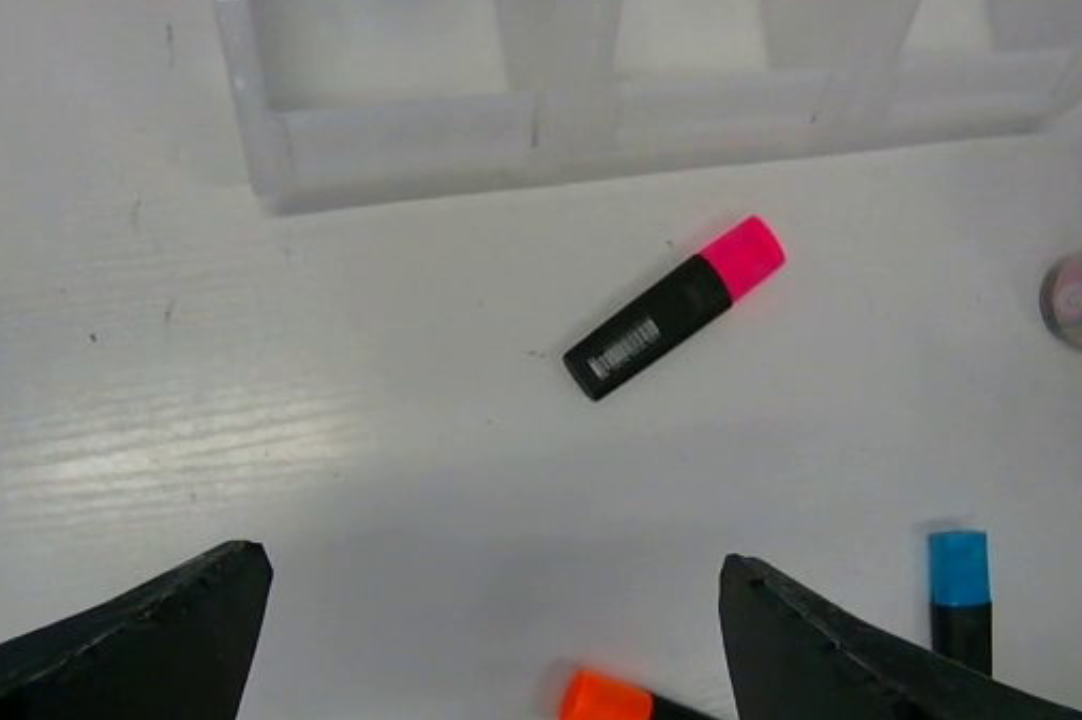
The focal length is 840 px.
Query: If I'm looking through this camera, how far away is the pink-capped black marker? Round it. Tell me briefly.
Result: 34 cm from the camera.
Query: How long does the pink-capped black marker measure from end to end? Round it. Tell me briefly.
Result: 11 cm end to end.
Query: With the gripper opened to 1 cm, will the pink-capped black marker fit between the fingers? (Y/N)
Result: N
